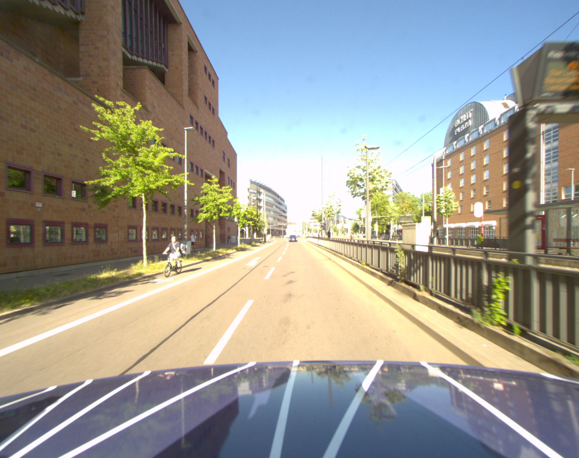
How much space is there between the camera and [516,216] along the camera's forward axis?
290 centimetres

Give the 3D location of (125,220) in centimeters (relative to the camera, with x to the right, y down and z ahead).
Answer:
(-950, -46, 1476)

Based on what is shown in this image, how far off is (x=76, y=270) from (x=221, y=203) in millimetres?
11118

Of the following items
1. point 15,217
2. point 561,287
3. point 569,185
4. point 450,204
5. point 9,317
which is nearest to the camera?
point 9,317

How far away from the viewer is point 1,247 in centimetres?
877

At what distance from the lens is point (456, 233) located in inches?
2092

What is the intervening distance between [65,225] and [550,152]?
51.7 meters

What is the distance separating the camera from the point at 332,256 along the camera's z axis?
16.4 m

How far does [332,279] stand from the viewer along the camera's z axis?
29.5 ft

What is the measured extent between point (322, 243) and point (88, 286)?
18904 millimetres

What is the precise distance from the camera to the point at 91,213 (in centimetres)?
1243

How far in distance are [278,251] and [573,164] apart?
126 feet

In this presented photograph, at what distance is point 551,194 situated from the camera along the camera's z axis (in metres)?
33.0

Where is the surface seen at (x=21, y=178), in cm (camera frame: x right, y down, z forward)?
(-1100, -206, 1065)

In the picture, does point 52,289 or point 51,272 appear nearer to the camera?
point 52,289

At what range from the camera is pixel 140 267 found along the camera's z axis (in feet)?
38.3

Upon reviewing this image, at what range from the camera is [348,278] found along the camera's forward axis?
9.01m

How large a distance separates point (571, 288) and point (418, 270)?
581cm

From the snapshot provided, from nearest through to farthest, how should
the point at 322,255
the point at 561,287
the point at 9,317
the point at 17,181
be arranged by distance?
the point at 9,317 < the point at 561,287 < the point at 17,181 < the point at 322,255

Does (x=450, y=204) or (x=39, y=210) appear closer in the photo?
(x=39, y=210)

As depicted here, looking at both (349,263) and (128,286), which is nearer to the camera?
(128,286)

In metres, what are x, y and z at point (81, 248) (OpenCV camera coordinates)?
(-9.65, 0.94, 11.84)

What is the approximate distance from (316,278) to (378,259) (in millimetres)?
2603
